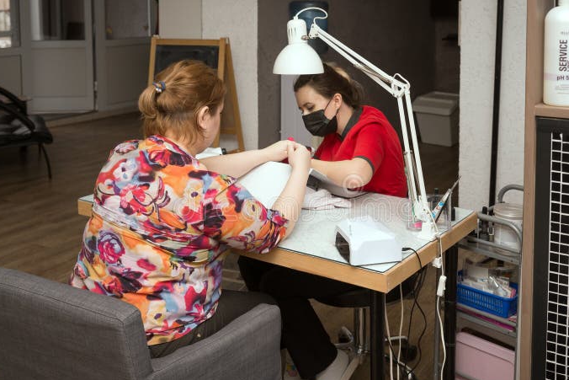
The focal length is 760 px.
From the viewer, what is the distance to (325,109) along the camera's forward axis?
2.68 meters

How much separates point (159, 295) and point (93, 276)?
17 centimetres

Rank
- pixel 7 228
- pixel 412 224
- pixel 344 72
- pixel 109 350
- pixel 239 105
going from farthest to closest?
pixel 239 105, pixel 7 228, pixel 344 72, pixel 412 224, pixel 109 350

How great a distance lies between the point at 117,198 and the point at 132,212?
55 mm

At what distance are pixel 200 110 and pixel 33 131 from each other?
4.17m

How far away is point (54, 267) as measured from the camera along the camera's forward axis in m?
3.94

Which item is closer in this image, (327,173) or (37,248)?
(327,173)

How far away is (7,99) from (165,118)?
19.6ft

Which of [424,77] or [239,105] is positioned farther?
[424,77]

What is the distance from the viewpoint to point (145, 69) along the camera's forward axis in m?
9.42

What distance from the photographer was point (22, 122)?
5.85 m

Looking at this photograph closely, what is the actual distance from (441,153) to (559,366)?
4.89 meters

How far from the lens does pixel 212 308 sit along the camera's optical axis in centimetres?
203

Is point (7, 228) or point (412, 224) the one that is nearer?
point (412, 224)

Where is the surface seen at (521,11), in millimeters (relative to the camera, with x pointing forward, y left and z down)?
(3604, -1128, -849)

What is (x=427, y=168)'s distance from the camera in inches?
244

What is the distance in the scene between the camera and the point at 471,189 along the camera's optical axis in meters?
3.97

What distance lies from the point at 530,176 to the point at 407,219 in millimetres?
461

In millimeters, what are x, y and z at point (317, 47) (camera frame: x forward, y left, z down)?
(4998, -219, -934)

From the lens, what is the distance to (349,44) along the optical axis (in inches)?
259

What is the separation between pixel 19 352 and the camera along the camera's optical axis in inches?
70.7

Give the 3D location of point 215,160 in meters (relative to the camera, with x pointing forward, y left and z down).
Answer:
(2.43, 0.22, -0.09)

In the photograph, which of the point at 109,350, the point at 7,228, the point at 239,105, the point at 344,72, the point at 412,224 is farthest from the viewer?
the point at 239,105
